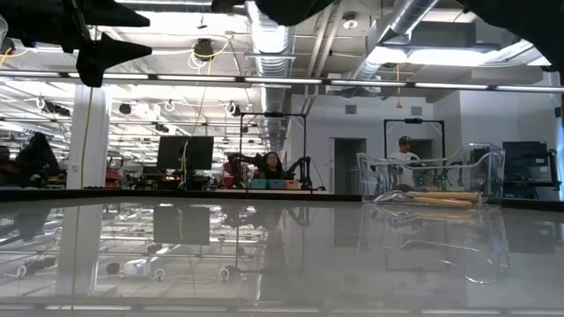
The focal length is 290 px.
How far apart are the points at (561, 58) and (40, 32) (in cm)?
62.0
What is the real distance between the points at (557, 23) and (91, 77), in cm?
58.7
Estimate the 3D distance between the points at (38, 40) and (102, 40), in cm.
7.4
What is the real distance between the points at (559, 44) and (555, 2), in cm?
5.7
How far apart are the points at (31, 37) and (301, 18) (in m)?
0.346
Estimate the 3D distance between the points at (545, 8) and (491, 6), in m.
0.047
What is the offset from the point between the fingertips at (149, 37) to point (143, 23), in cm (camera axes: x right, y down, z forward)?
0.5, -0.7, -2.8
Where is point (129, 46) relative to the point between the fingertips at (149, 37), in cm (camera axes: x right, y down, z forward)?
-3.5, 0.8, 1.2
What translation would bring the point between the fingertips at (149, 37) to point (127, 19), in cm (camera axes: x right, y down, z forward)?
-1.0, -0.5, -4.1
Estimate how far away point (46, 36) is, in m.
0.357
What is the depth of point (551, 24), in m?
0.310
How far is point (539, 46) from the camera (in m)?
0.335
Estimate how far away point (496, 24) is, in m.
0.335
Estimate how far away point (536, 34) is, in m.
0.327
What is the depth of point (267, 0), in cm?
23.3
